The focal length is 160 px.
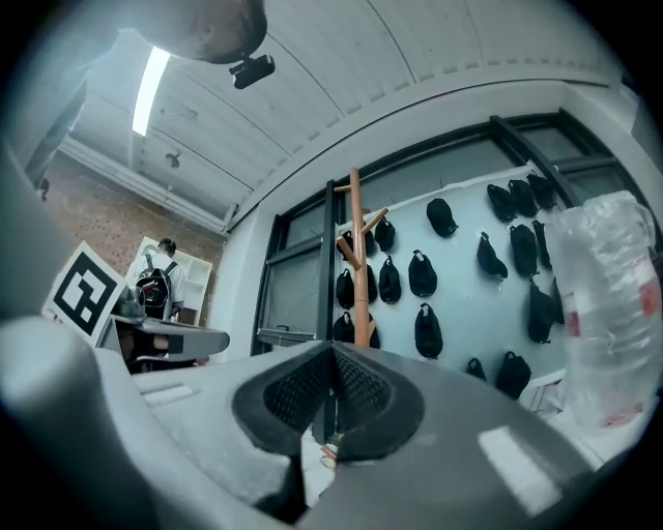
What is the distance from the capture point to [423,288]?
0.750 meters

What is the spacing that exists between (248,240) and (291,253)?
0.616 metres

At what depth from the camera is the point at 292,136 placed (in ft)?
4.254

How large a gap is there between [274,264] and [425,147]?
186.5cm

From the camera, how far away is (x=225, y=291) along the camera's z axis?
1.637m

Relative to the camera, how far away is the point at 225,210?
2267 mm

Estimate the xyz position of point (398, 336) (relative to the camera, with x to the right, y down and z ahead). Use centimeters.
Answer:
(36.4, 39.3, 77.9)

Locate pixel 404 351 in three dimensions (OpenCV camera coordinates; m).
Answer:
(0.386, 0.458, 0.730)

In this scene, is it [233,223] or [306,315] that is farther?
[233,223]

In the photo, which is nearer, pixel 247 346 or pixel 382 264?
pixel 382 264

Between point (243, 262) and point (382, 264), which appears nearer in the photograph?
point (382, 264)

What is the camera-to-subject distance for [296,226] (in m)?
1.907

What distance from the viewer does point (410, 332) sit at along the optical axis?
74.9 cm

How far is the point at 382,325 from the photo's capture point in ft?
2.798

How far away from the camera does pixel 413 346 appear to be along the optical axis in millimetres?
714

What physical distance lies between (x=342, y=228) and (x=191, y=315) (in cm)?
223.4

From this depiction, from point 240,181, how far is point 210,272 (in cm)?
143.9

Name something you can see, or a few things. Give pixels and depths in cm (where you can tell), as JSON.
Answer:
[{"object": "rack", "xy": [356, 259], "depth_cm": 37.0}, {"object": "backpack", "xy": [157, 286]}]
